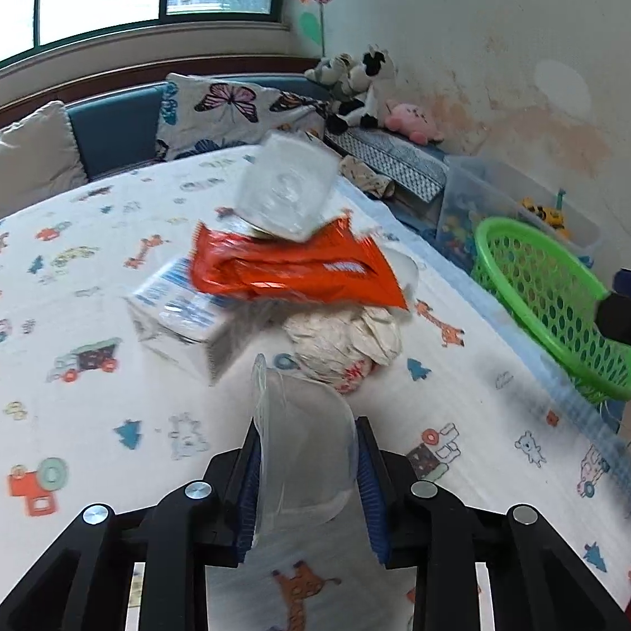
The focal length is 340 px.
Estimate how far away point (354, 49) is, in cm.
106.8
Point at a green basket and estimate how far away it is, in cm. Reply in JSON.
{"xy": [541, 284], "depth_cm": 42.1}
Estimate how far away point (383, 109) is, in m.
1.017
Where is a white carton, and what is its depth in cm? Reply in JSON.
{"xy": [194, 329], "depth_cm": 17.2}
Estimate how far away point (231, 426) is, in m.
0.182
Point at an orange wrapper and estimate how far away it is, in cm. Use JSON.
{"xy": [336, 266], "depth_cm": 16.9}
